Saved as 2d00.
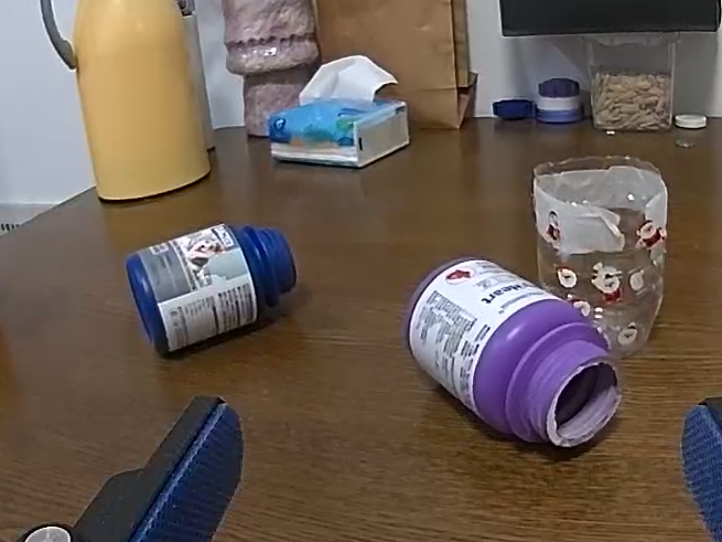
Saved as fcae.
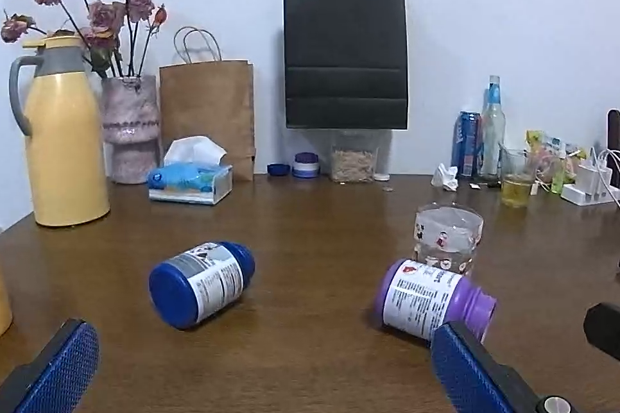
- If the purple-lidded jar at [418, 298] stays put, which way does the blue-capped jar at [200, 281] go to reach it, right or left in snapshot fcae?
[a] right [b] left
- [a] right
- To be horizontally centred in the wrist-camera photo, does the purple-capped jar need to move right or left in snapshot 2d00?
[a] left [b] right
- [a] left
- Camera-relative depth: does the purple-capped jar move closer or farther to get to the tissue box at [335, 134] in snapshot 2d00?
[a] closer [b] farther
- [b] farther
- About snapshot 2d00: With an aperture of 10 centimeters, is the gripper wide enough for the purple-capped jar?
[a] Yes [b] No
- [a] Yes
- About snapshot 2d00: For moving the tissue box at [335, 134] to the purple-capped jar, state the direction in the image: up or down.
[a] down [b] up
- [a] down
